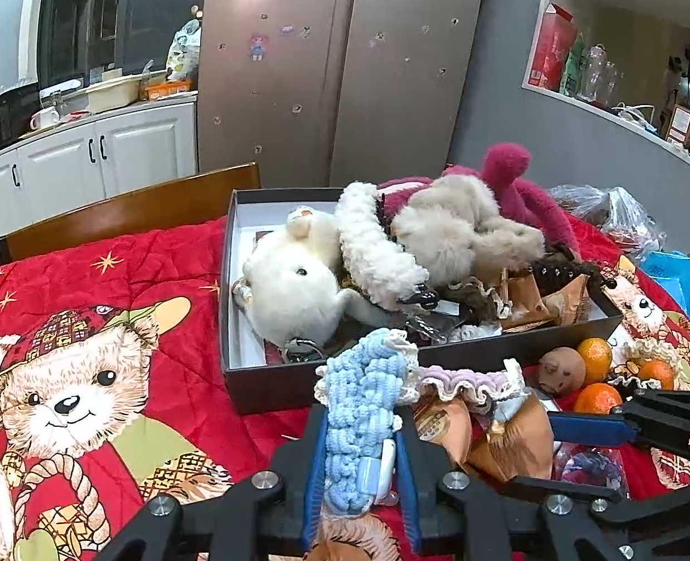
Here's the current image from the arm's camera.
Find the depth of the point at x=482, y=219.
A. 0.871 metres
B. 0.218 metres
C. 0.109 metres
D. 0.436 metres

B

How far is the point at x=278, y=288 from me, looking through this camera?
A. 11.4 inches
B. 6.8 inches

B

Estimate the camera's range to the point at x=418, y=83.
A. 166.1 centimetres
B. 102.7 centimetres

B

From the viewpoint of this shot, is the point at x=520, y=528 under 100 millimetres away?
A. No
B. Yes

B

